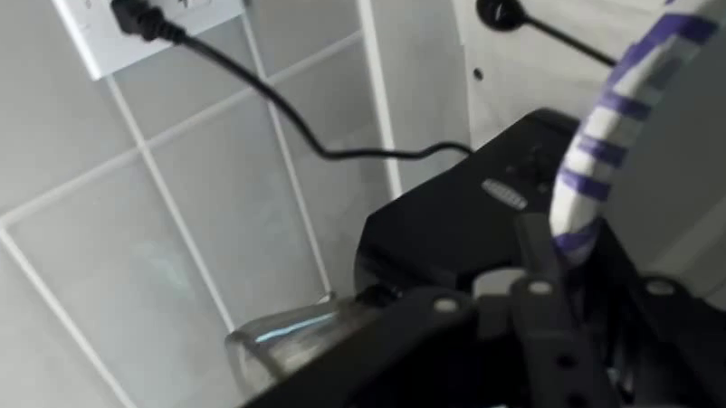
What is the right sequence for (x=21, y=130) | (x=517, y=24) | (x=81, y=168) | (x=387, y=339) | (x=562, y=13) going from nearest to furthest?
(x=387, y=339)
(x=21, y=130)
(x=81, y=168)
(x=562, y=13)
(x=517, y=24)

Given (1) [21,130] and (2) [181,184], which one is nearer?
(1) [21,130]

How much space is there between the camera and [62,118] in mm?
442

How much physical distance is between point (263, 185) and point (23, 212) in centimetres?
17.8

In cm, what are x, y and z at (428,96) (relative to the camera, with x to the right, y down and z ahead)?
(6.4, -10.4, 63.3)

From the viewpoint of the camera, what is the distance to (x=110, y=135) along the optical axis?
0.467 meters

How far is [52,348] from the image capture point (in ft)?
1.686

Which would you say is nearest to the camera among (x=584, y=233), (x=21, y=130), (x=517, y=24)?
(x=584, y=233)

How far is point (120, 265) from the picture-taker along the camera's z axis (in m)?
0.519

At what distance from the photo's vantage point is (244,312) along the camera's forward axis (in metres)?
0.621

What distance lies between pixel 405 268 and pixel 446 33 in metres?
0.253

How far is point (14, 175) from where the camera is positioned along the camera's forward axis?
441 mm

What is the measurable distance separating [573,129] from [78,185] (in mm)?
377

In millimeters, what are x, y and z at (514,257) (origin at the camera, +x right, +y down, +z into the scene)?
(103, 36, 443)

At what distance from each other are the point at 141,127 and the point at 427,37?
0.258 m

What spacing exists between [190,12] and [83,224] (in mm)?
164

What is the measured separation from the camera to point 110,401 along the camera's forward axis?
570mm

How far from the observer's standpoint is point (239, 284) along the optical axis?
604 millimetres

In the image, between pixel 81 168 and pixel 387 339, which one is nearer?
pixel 387 339

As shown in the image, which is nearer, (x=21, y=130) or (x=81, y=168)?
(x=21, y=130)

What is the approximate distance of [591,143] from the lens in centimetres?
13.0

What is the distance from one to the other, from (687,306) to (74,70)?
1.339ft

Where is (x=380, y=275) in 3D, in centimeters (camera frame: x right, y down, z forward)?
(1.3, 5.0, 46.8)
